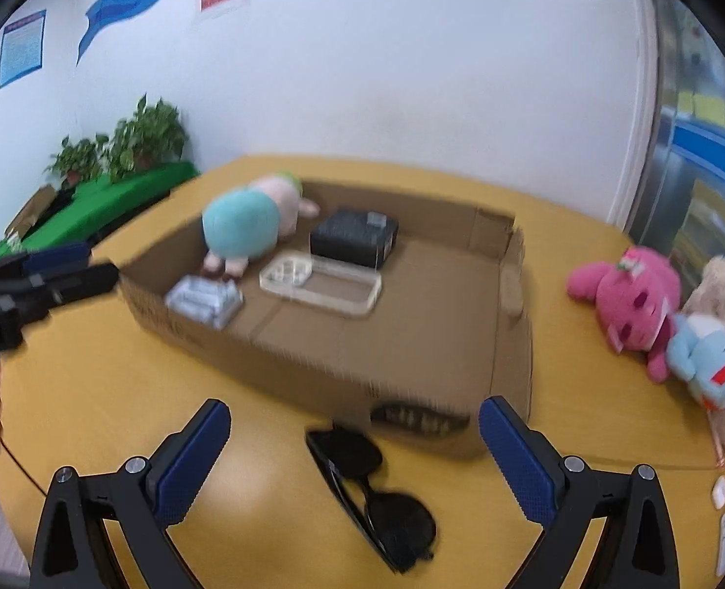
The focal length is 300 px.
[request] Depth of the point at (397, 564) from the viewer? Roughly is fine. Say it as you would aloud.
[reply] Fourteen centimetres.
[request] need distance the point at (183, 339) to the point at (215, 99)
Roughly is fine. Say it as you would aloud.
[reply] One hundred six centimetres.
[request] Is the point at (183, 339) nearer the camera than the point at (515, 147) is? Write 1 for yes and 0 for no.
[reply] 1
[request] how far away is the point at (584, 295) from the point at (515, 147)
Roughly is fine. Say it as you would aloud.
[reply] Fifty-two centimetres.
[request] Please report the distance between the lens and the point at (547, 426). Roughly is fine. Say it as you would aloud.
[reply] Twenty-four centimetres.
